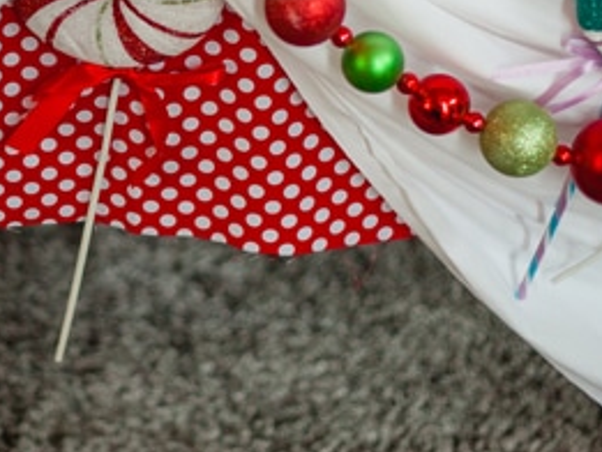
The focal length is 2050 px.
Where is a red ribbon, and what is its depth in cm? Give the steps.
Location: (93, 77)
Edges: (8, 139), (222, 72)
Apparent span = √((222 − 8)² + (139 − 72)²) = 224 px
Real span ≈ 13.7 cm
Distance from the camera = focal length × real span ÷ apparent span = 2050 × 13.7 ÷ 224 = 125.4 cm
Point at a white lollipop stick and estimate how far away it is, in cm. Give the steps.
Location: (88, 220)
Edges: (61, 360), (118, 79)
Apparent span = √((118 − 61)² + (360 − 79)²) = 287 px
Real span ≈ 18.2 cm
Distance from the camera = focal length × real span ÷ apparent span = 2050 × 18.2 ÷ 287 = 130.0 cm
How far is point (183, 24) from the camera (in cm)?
121.7
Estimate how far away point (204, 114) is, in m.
1.282
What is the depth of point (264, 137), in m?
1.286
